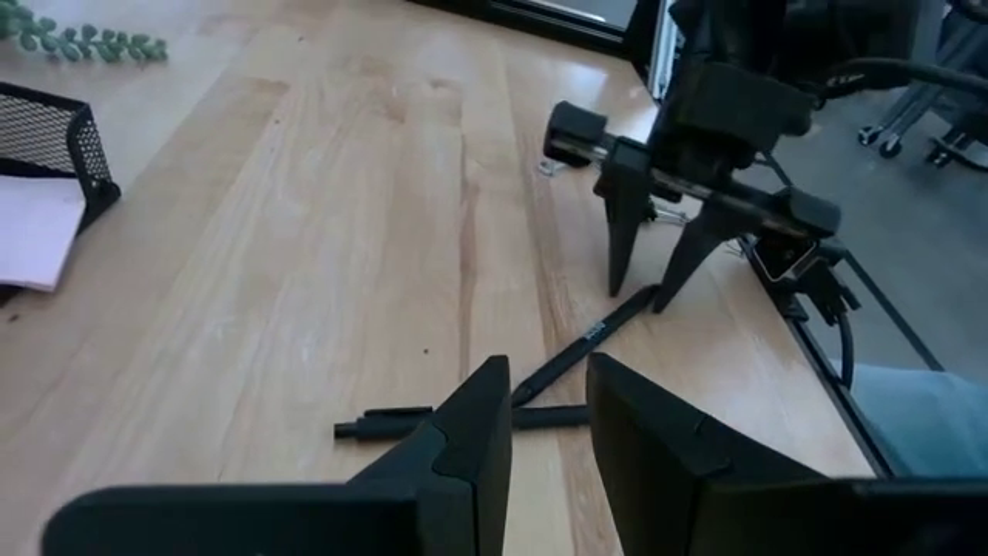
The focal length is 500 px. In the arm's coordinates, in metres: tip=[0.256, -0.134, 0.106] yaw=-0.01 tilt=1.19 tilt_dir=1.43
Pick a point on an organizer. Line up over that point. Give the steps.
Organizer: at (50, 136)
Spot straight below the gripper: (430, 552)
Error right in the picture ≈ -0.212 m
Error up in the picture ≈ 0.158 m
Picture right, in the arm's axes = (cos(yaw), sin(yaw)) = (cos(-0.01), sin(-0.01)) = (1.000, -0.010)
Picture up, in the arm's axes = (-sin(yaw), cos(yaw)) = (0.010, 1.000)
Move = error right · picture right + error up · picture up = -0.212 · (1.000, -0.010) + 0.158 · (0.010, 1.000) = (-0.210, 0.160) m
Target = tip + move = (0.256, -0.134) + (-0.210, 0.160) = (0.046, 0.026) m
Distance to move = √((-0.210)² + 0.160²) = 0.264 m
Lined up before the move (within 0.02 m)? 0.264 ≥ 0.02, so no
